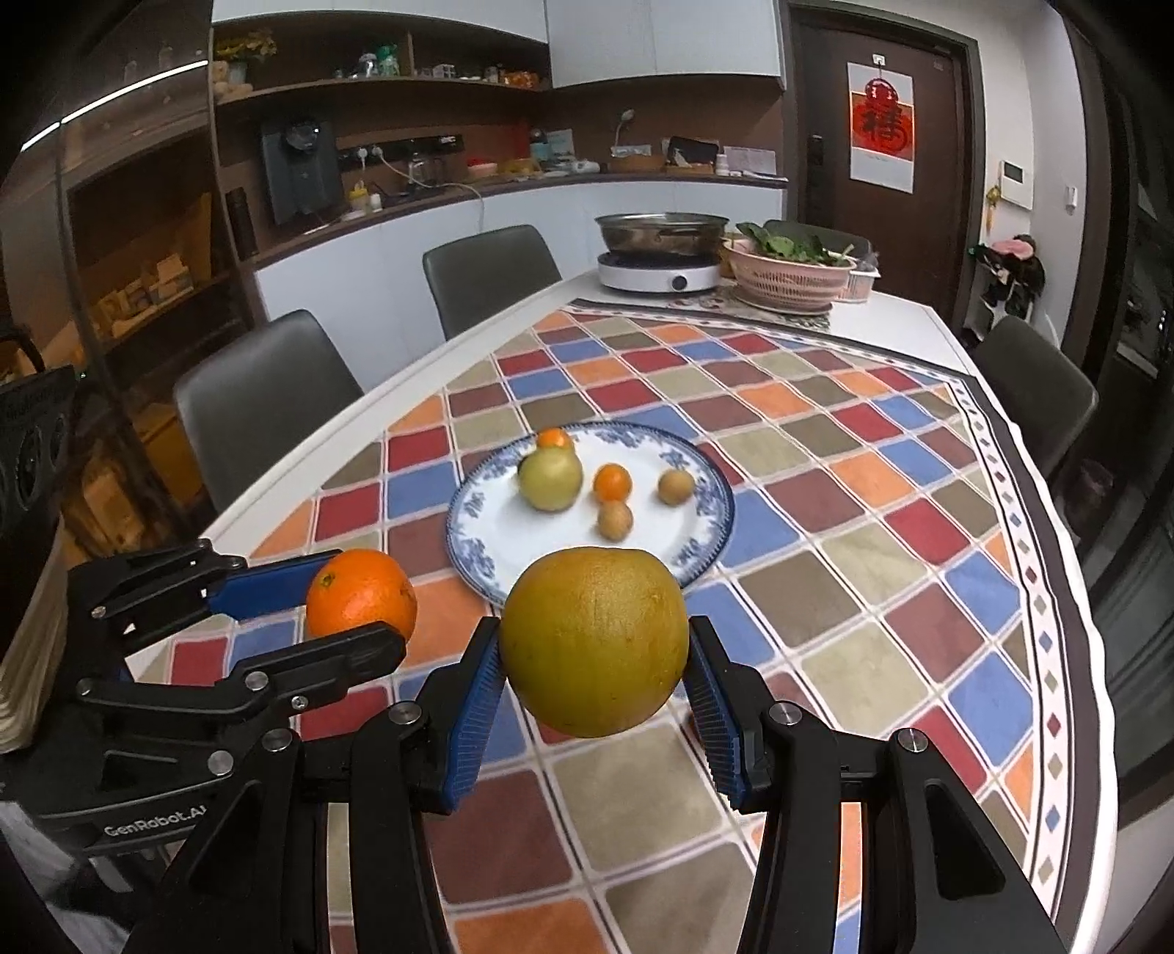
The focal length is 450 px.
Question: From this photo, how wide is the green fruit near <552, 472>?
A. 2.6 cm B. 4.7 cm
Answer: B

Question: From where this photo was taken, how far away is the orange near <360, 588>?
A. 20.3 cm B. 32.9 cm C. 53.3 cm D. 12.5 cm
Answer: D

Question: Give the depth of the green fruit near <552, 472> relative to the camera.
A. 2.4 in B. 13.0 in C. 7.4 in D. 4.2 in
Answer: B

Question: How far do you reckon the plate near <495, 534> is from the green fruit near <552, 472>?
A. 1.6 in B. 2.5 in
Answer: B

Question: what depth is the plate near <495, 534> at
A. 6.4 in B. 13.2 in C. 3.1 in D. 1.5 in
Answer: B

